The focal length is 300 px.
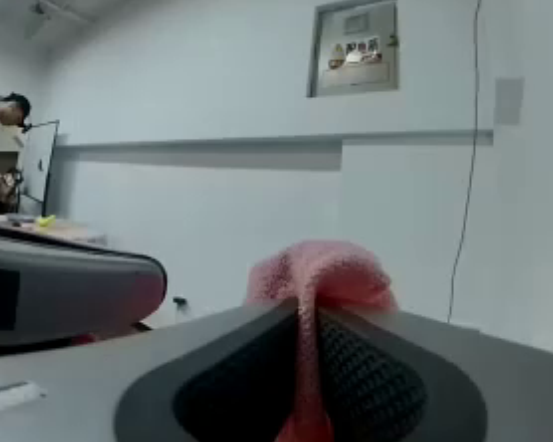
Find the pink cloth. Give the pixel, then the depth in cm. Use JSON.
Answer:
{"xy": [307, 417], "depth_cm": 11.6}

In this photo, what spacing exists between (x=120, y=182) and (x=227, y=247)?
4.386 ft

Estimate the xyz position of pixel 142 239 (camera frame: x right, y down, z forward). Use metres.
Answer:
(-1.051, 0.173, 2.336)

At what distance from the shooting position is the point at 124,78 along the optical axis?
2327 millimetres

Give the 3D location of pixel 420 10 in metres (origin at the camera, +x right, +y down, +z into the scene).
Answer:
(0.653, -0.934, 1.038)

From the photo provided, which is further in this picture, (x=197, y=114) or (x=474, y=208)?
(x=197, y=114)

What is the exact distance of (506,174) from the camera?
37.08 inches

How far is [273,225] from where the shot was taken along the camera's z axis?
5.523ft

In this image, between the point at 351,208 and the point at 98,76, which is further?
the point at 98,76

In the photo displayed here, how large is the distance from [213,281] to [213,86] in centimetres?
122.3

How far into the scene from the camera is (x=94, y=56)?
274.1 cm

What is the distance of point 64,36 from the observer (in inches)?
125.93

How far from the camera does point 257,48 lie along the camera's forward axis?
154.6 cm

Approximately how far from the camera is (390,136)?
3.962 ft

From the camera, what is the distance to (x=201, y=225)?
6.496 feet

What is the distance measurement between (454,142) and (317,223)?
0.774m

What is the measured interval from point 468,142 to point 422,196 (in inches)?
11.61

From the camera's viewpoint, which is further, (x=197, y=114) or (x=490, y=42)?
(x=197, y=114)
